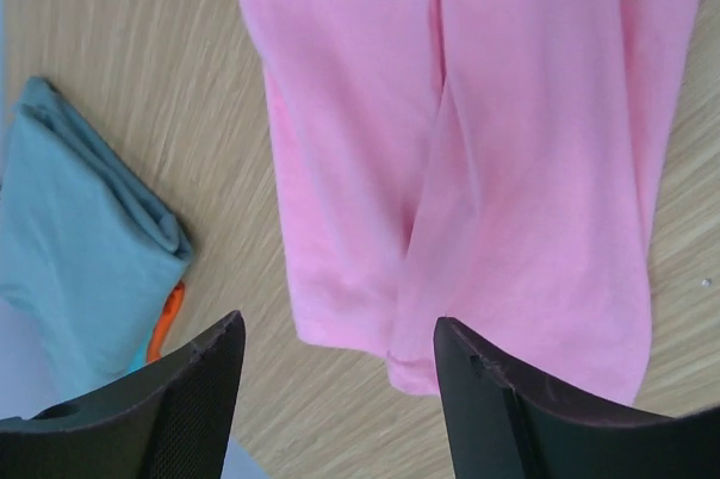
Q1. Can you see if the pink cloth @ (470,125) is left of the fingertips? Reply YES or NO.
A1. NO

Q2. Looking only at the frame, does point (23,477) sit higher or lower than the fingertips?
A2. lower

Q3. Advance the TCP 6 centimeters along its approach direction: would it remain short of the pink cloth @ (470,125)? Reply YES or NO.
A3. YES

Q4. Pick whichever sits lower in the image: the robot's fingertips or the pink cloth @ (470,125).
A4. the robot's fingertips

